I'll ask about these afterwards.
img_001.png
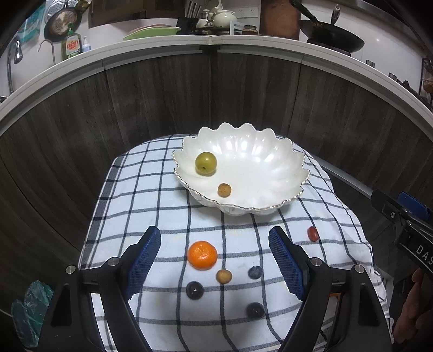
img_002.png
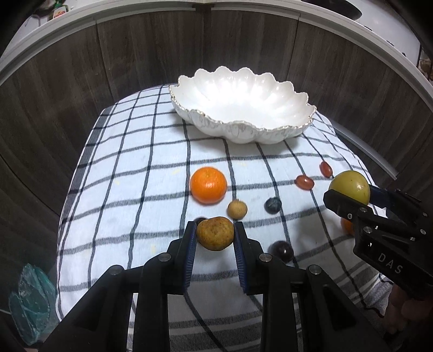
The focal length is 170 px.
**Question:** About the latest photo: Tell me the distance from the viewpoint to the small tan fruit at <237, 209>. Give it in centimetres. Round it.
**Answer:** roughly 18 centimeters

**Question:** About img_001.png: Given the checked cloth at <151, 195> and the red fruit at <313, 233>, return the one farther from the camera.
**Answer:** the checked cloth

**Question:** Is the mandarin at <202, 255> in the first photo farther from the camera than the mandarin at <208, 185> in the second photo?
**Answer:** yes

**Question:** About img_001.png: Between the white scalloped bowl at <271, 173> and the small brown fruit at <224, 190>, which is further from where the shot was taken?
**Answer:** the white scalloped bowl

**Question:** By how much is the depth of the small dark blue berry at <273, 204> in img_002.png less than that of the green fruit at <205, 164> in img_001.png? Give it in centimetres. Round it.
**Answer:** 16 centimeters

